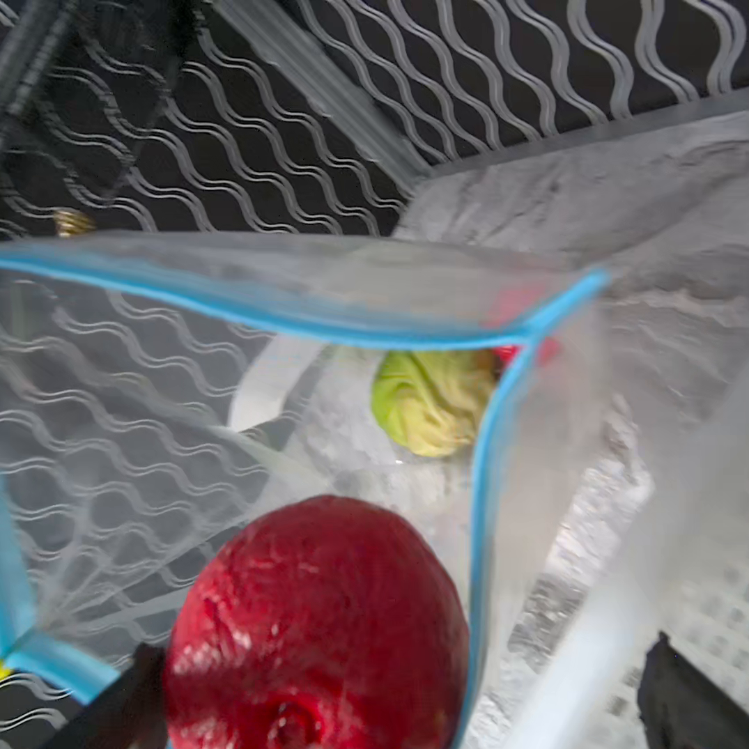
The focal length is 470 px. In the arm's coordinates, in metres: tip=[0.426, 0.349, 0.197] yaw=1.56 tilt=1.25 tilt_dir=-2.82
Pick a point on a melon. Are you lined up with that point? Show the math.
Melon: at (433, 402)
Where the gripper would land if it went straight down: (404, 671)
Offset right in the picture ≈ -0.096 m, ignoring height (the point only appears right of the landing spot because of the viewpoint)
Offset up in the picture ≈ 0.185 m
Picture right, in the arm's axes = (cos(yaw), sin(yaw)) = (cos(1.56), sin(1.56)) = (0.011, 1.000)
Picture up, in the arm's axes = (-sin(yaw), cos(yaw)) = (-1.000, 0.011)
Move = offset right × picture right + offset up × picture up = -0.096 × (0.011, 1.000) + 0.185 × (-1.000, 0.011) = (-0.186, -0.094) m
Goal = tip + move = (0.426, 0.349) + (-0.186, -0.094) = (0.240, 0.255) m
Length of the move = √((-0.186)² + (-0.094)²) = 0.208 m
Lined up (within 0.02 m)? 0.208 ≥ 0.02, so no
